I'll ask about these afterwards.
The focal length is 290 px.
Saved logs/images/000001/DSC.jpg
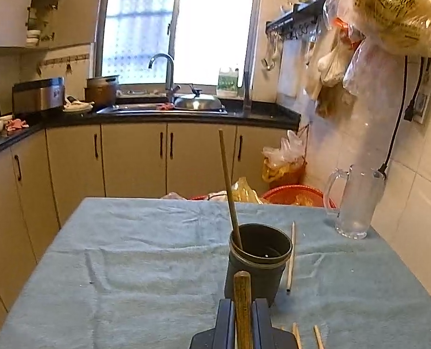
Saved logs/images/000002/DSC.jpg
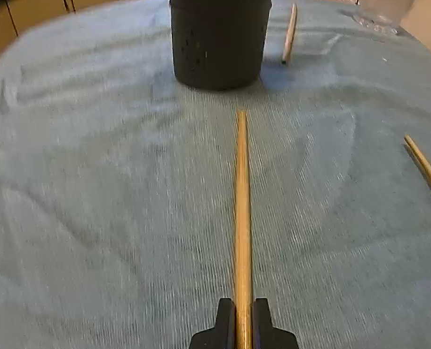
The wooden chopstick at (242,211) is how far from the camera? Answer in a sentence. The depth is 15.1 centimeters.
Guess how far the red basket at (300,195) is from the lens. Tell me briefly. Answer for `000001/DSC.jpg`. About 107.9 centimeters.
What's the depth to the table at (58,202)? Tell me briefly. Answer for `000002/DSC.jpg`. Approximately 16.7 centimeters.
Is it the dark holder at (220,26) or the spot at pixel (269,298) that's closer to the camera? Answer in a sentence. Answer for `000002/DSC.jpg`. The spot at pixel (269,298) is nearer the lens.
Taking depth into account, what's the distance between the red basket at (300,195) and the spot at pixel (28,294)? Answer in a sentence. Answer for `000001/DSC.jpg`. I'd say 96.2 centimeters.
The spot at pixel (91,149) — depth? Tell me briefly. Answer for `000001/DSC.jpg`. Somewhere near 152.2 centimeters.
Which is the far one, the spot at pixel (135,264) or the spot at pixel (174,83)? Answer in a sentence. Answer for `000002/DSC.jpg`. The spot at pixel (174,83) is the farther one.
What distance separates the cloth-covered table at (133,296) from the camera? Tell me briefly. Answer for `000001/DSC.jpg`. 37.4 centimeters, roughly.
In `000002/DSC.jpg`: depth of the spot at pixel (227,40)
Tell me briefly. Maybe 19.1 centimeters.
